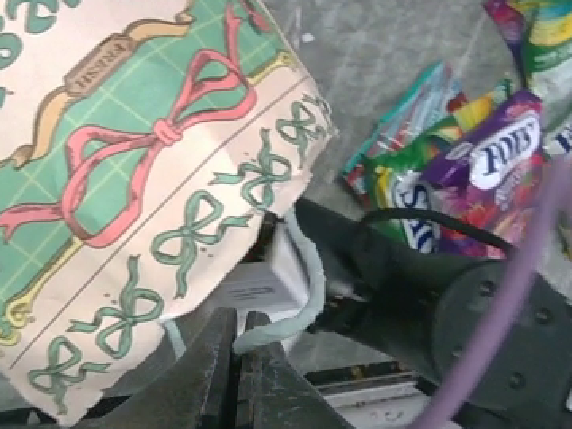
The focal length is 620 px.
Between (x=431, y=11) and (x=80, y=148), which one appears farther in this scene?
(x=431, y=11)

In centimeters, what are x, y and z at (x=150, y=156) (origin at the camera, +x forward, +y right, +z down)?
(17.2, -3.7, -1.6)

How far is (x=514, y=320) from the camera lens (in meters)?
0.235

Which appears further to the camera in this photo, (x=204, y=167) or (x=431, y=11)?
(x=431, y=11)

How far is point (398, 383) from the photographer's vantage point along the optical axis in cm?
53.7

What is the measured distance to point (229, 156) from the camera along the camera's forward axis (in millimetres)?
178

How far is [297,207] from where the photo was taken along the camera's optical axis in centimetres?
29.6

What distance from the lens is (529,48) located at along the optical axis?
52.2 centimetres

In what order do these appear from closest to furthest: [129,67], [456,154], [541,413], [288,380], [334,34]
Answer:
[288,380], [129,67], [541,413], [456,154], [334,34]

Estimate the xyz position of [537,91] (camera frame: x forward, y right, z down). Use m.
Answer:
(0.541, 0.215, -0.105)

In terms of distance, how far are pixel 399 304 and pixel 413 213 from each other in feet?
0.570

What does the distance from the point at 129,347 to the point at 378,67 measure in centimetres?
36.2

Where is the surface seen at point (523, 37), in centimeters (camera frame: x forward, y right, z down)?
(52.8, 19.7, -14.7)

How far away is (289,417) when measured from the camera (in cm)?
8.1

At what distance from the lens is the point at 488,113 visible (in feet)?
1.549

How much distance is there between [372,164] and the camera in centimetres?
43.9

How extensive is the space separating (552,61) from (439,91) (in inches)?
4.33

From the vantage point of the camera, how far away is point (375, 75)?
0.488 metres

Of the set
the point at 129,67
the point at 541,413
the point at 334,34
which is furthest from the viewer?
the point at 334,34

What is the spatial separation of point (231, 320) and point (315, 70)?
14.08 inches

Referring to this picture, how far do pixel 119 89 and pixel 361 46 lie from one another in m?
0.340

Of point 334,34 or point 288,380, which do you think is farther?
point 334,34

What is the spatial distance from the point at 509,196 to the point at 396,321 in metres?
0.233
